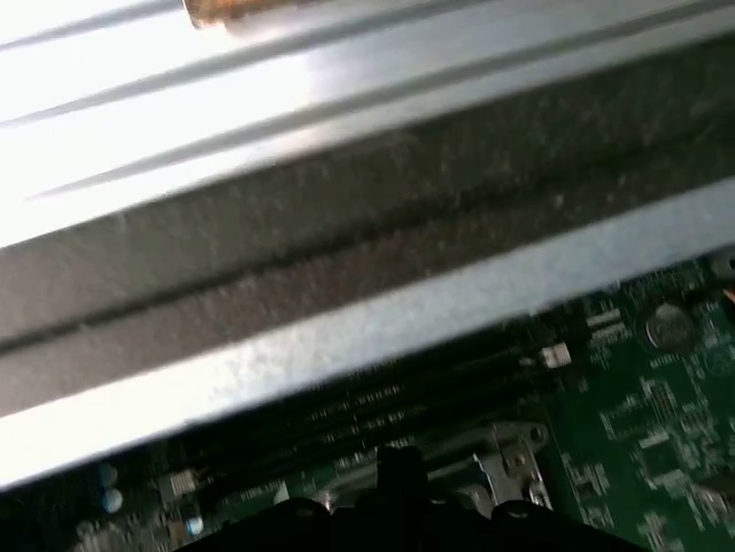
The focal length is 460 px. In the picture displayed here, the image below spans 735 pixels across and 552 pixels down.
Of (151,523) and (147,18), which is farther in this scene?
(147,18)

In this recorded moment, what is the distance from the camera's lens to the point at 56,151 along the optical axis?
0.710 ft

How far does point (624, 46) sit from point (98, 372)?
0.940 feet

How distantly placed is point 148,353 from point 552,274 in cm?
3.4

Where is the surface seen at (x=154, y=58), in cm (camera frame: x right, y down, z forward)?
(-10.6, -11.1, 22.3)

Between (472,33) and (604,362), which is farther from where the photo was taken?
(472,33)

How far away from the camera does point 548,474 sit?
18.0 cm

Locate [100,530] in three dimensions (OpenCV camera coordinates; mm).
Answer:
(-102, 95, 171)

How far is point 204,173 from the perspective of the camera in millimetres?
219

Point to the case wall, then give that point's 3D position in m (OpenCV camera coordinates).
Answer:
[346,265], at (-0.002, -0.001, 0.038)

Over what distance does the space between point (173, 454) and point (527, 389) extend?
0.136m

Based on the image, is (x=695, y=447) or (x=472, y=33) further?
(x=472, y=33)

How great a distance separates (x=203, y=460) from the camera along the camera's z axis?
0.169 meters

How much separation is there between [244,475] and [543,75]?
0.774 ft

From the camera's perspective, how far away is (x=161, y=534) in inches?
6.74

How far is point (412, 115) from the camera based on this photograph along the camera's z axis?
0.746 ft

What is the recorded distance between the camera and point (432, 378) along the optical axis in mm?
182

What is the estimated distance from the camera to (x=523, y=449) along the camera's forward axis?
175 millimetres
